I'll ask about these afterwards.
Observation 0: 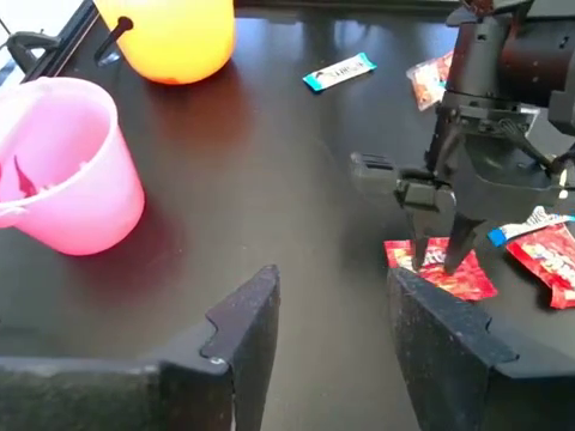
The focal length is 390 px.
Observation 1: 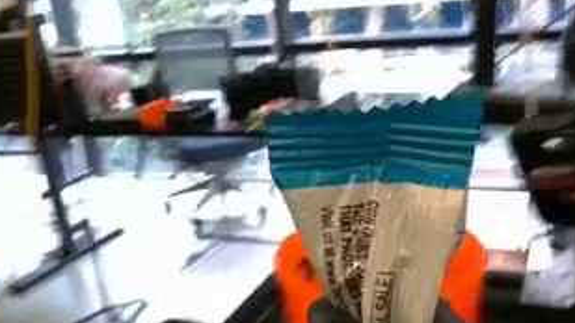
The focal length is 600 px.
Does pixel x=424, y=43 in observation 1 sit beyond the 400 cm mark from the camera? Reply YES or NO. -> NO
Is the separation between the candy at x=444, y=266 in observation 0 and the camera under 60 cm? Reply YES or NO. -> YES
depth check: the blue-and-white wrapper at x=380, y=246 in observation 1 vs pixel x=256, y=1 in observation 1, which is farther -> pixel x=256, y=1 in observation 1
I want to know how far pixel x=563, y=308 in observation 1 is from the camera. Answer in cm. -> approximately 58.6 cm
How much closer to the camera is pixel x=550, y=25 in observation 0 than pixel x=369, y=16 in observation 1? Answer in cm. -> 310.2 cm
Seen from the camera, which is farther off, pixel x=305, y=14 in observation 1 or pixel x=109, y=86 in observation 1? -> pixel x=305, y=14 in observation 1
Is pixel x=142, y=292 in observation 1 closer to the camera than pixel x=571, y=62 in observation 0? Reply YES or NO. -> NO
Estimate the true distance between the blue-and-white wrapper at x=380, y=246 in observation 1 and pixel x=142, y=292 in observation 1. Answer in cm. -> approximately 268.1 cm
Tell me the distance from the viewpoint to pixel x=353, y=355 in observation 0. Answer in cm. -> approximately 32.9 cm
